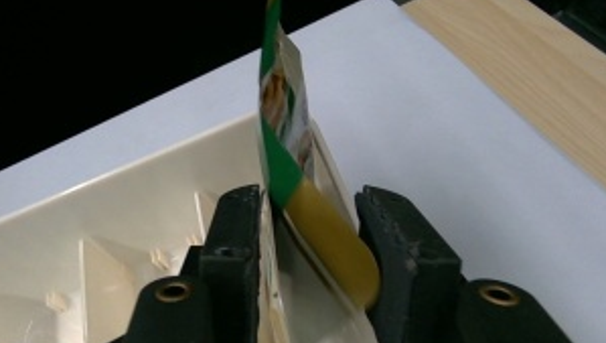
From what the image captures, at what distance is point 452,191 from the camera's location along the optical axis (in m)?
0.283

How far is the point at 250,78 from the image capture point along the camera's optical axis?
1.229 ft

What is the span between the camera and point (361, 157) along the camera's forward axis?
0.312 m

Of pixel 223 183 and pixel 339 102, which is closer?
pixel 223 183

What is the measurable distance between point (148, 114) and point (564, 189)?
31.0cm

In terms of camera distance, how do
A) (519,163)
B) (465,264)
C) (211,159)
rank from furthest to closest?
1. (519,163)
2. (465,264)
3. (211,159)

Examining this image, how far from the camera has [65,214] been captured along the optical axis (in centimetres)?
22.5

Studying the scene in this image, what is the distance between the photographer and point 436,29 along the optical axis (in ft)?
1.304

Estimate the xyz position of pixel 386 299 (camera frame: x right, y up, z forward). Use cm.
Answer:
(1.6, -2.5, 8.7)

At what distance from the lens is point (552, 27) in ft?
1.225

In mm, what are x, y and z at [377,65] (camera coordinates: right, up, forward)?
(58, 83, 357)

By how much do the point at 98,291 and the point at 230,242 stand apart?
0.186 metres

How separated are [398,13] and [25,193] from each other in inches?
13.80

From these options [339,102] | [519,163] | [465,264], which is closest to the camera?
[465,264]

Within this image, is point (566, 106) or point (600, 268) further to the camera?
point (566, 106)

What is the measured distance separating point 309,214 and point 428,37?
31.4cm

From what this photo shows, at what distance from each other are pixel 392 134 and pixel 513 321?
259 mm

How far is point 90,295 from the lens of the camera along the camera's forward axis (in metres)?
0.220

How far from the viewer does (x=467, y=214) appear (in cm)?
27.3

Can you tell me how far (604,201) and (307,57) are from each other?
23.4cm

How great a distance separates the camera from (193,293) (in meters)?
0.068

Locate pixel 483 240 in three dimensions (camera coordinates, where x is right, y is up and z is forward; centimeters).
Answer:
(10.3, -4.0, 26.1)
